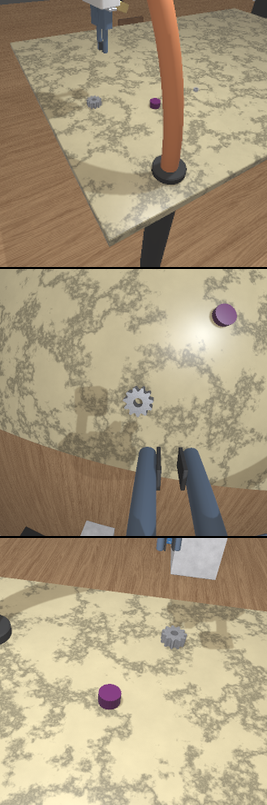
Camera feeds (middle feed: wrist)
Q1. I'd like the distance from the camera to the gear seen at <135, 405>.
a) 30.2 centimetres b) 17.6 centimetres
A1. a

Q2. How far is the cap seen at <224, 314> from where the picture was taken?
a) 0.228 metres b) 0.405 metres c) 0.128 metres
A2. a

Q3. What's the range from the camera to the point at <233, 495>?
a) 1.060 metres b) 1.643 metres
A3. a

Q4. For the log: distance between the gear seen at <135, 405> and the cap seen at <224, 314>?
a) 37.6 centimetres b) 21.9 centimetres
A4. b

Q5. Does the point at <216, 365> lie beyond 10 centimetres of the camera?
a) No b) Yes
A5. b

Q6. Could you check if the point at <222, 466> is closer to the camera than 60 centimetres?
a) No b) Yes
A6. b

